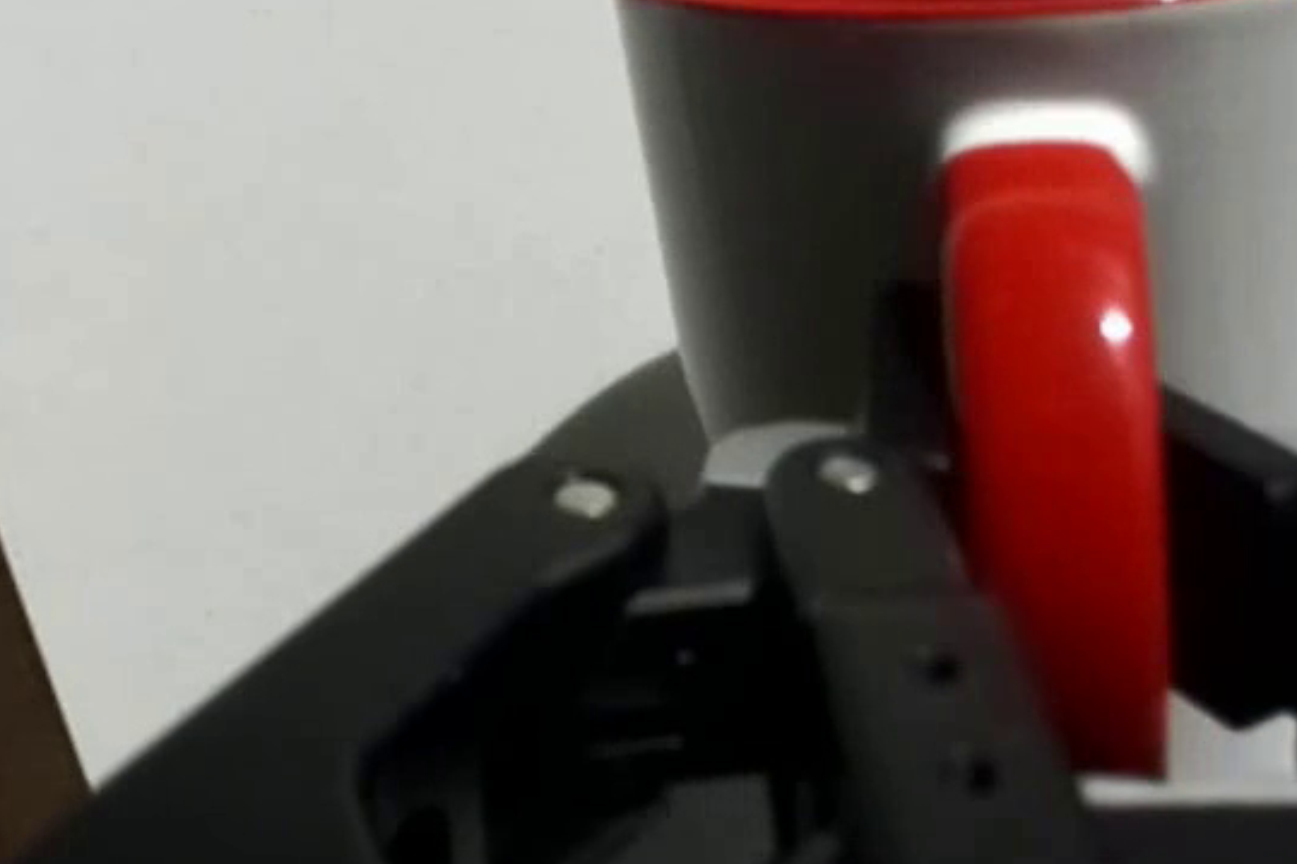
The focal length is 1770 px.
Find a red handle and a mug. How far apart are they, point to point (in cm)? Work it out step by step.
Red handle: at (1040, 263), depth ≈ 13.4 cm
Mug: at (954, 70), depth ≈ 15.3 cm
Gap across the image ≈ 1.6 cm
Depth gap = 15.3 - 13.4 = 1.9 cm
Distance = sqrt(gap across the image^2 + depth gap^2) = sqrt(1.6^2 + 1.9^2) = 2.5 cm
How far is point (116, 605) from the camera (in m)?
0.289
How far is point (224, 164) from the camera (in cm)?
29.4
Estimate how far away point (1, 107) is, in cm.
29.9
